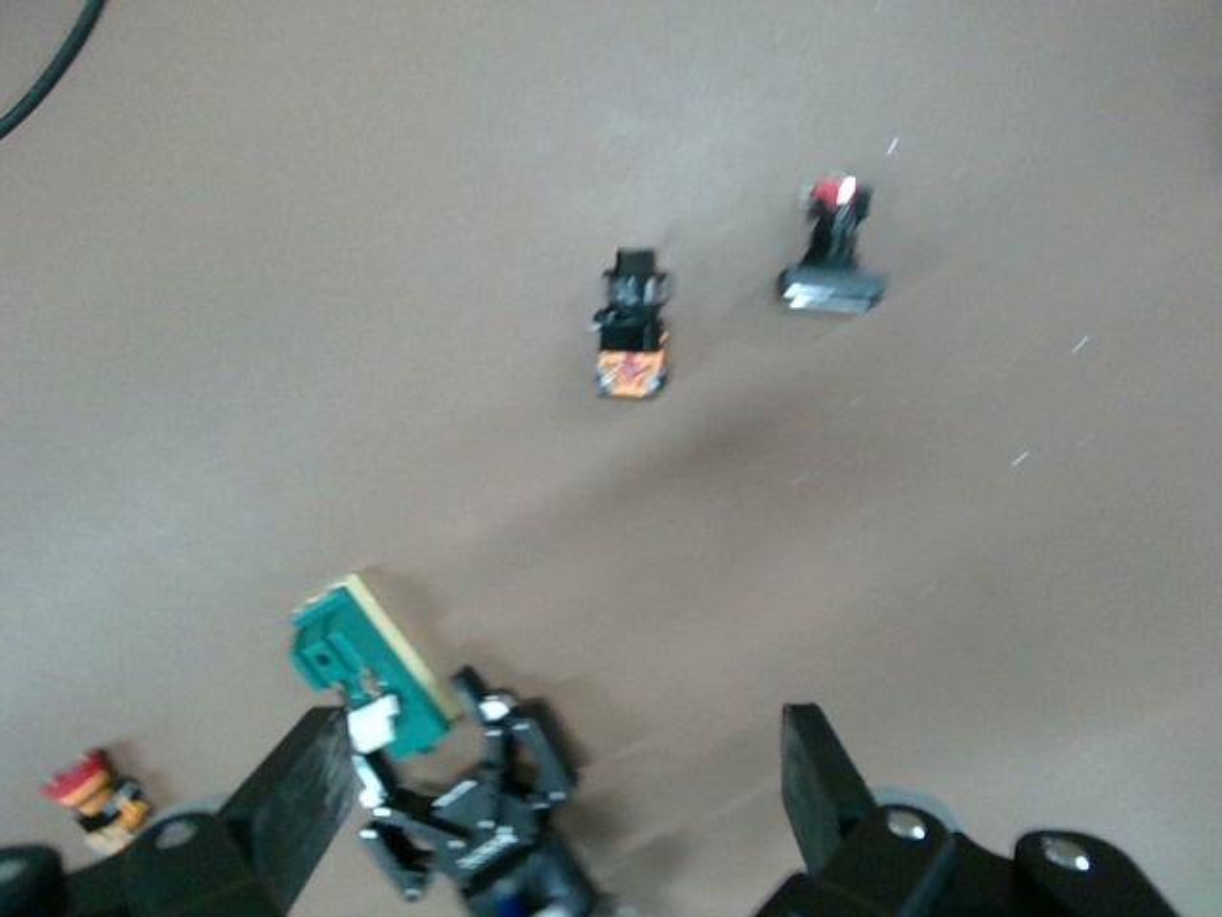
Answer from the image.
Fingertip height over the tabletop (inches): 11
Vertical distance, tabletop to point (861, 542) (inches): 0
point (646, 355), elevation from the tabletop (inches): 1
